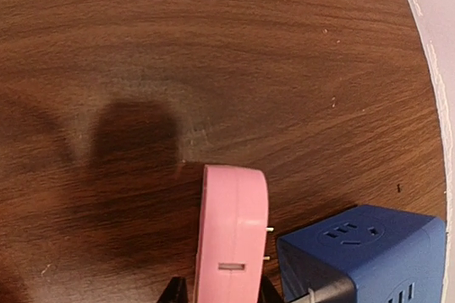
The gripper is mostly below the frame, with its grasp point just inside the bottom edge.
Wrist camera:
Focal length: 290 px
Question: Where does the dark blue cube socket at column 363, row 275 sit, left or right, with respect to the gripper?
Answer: right

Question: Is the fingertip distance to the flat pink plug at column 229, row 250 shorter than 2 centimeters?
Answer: no

